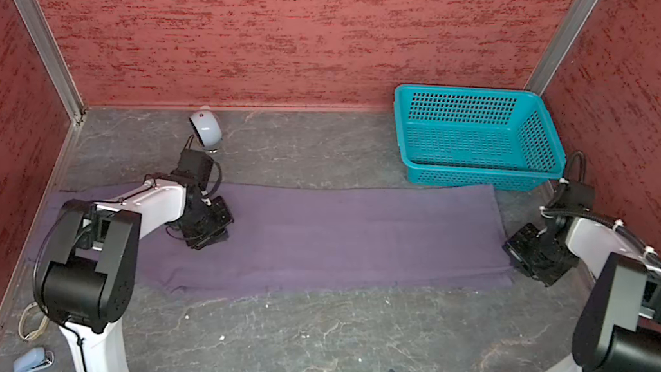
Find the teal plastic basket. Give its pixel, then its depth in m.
(497, 139), 1.179 m
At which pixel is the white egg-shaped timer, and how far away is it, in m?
(204, 123), 1.095 m
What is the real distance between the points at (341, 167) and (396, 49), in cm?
31.4
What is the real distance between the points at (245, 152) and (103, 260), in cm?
65.4
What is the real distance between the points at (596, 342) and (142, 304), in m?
0.733
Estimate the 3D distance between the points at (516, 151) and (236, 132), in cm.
69.9
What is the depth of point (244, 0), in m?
1.014
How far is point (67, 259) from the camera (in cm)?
52.6
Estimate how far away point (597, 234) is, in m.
0.610
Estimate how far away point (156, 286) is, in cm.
92.1
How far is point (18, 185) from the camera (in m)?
1.014
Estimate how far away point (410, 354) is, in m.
0.851
